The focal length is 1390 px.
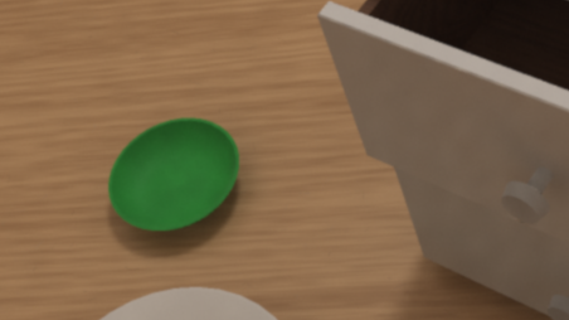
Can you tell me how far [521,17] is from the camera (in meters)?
0.936

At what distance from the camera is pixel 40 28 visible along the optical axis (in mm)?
1301

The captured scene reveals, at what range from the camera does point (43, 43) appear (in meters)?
1.288

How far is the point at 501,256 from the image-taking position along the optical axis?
0.943 m

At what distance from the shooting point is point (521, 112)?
0.740 metres

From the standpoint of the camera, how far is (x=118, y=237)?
1.130m

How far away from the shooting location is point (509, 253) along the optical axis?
3.058 feet
